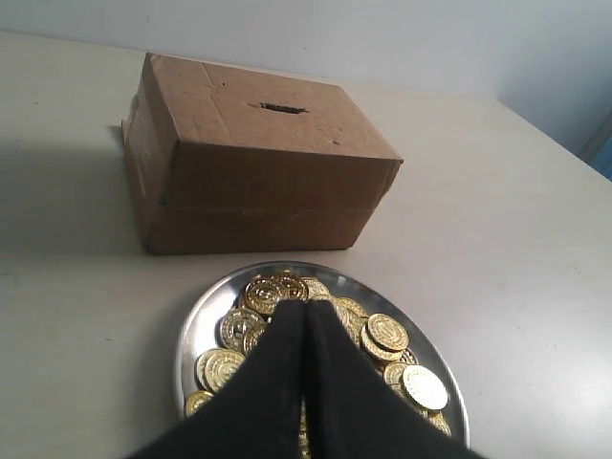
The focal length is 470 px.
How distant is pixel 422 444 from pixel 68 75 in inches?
22.62

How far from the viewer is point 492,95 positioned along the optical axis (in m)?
1.087

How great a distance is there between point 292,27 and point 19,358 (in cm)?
60.8

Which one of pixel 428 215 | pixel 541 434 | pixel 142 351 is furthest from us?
pixel 428 215

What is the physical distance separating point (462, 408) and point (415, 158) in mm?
416

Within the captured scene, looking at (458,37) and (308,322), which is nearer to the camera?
(308,322)

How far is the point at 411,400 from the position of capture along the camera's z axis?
1.079 feet

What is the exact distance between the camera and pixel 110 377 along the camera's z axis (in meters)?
0.279

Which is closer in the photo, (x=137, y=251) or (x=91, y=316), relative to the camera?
(x=91, y=316)

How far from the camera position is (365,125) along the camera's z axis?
427 millimetres

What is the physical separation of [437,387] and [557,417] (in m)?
0.118

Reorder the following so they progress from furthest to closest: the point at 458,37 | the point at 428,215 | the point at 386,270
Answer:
the point at 458,37
the point at 428,215
the point at 386,270

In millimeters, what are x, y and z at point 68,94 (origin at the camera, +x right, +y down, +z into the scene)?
(-249, -120, 501)

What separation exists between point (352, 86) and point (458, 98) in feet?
0.980

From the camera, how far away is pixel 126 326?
30.8cm

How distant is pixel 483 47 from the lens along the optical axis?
3.160ft

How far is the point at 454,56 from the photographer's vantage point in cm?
94.6

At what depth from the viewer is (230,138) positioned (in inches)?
12.86

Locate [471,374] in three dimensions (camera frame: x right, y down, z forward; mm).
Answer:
(135, 134, 384)

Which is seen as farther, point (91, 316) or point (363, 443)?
point (91, 316)

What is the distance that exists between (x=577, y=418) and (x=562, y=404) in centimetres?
1.4

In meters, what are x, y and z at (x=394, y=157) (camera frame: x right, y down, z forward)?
(0.075, -0.043, 0.395)

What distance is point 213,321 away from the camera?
1.058ft
